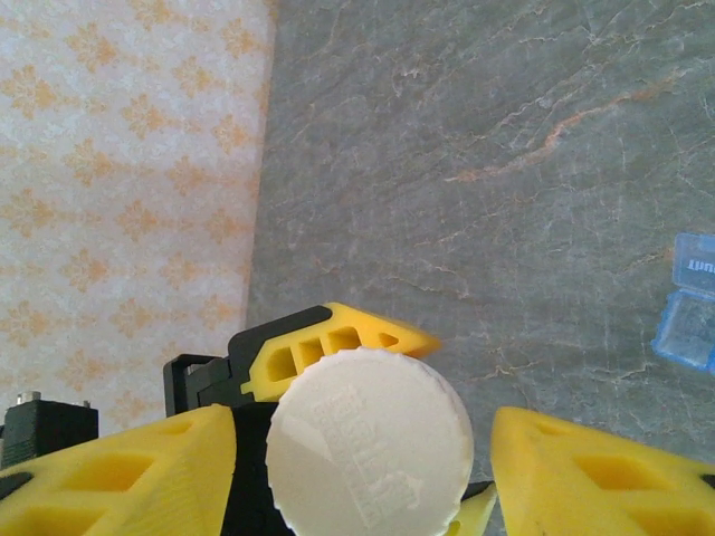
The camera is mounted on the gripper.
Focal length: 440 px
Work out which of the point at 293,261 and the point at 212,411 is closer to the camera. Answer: The point at 212,411
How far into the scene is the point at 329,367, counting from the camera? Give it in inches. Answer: Approximately 4.2in
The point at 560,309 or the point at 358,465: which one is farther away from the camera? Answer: The point at 560,309
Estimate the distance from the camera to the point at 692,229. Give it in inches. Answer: Approximately 9.9in
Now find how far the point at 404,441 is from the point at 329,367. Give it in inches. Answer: Approximately 1.0in
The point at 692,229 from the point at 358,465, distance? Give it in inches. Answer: Approximately 10.1in
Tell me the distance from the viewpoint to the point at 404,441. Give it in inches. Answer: Approximately 3.7in
